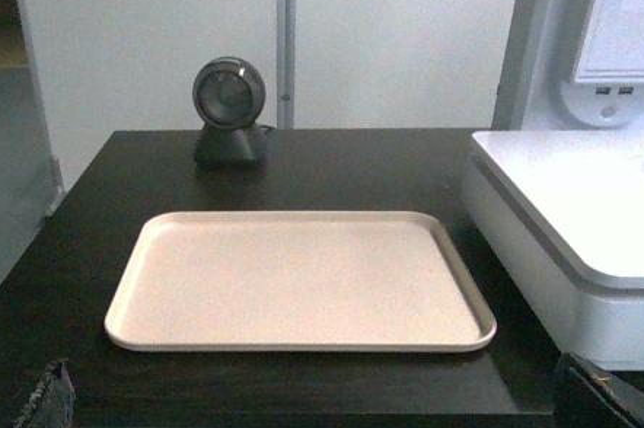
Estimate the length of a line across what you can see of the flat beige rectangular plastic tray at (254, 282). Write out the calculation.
Real size ≈ 30.4 cm
Edges: (120, 282), (472, 282)
Size in the image = 472 - 120 = 352 px
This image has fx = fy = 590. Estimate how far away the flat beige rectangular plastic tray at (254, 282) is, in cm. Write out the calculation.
Distance = focal length × real size / size in the image = 590 × 30.4 / 352 = 51.0 cm
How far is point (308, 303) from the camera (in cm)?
49.6
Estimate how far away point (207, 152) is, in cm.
76.1
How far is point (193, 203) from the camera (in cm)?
67.7
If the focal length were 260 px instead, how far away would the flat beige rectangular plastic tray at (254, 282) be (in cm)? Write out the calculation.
Distance = focal length × real size / size in the image = 260 × 30.4 / 352 = 22.5 cm
